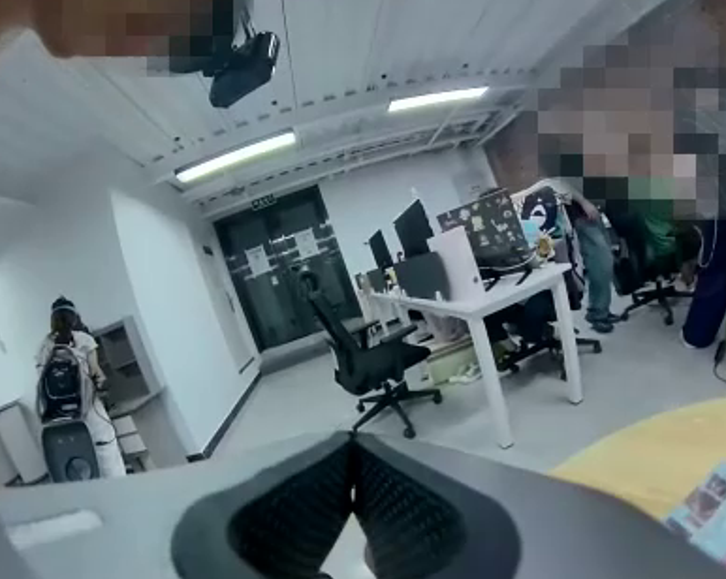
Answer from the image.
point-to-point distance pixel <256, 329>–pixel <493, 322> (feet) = 11.9
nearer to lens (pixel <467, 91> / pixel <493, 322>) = pixel <493, 322>
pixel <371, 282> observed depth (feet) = 10.0
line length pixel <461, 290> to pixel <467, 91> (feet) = 8.6
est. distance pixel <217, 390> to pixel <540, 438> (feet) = 9.1
